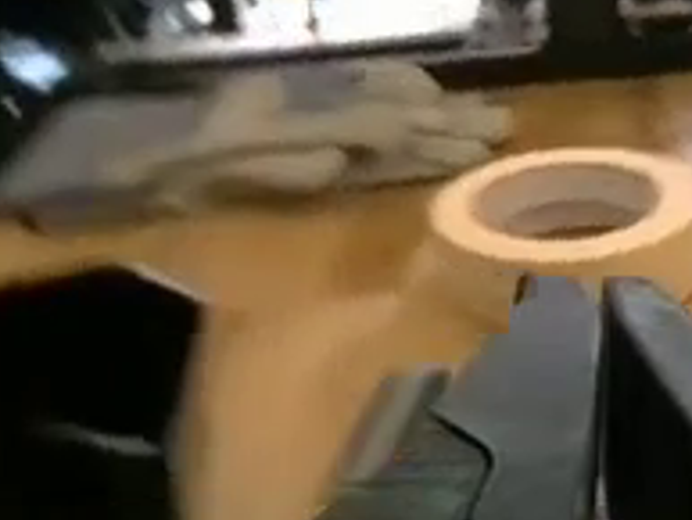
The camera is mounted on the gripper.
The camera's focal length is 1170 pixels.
The actual distance between the point at (532, 374) and the point at (102, 227) is close to 22 inches.
The estimated depth of the point at (532, 374) from the camera is 3 inches.
The distance between the lens and the point at (417, 475) is 3 inches.
Between the point at (349, 342) and the point at (342, 252), the one lying at greater depth is the point at (342, 252).
The point at (102, 227) is at a depth of 25 inches.
